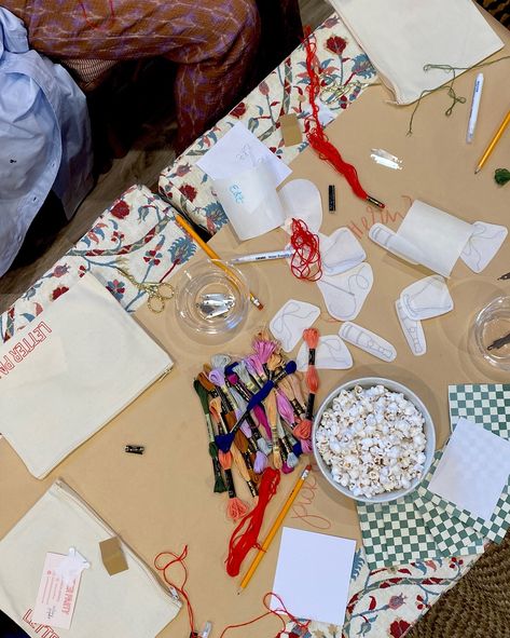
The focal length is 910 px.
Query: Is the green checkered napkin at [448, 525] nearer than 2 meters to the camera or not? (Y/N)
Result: Y.
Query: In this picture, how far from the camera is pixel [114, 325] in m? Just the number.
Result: 1.25
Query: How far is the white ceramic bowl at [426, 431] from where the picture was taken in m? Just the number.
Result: 1.15
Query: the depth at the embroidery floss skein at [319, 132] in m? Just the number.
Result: 1.30
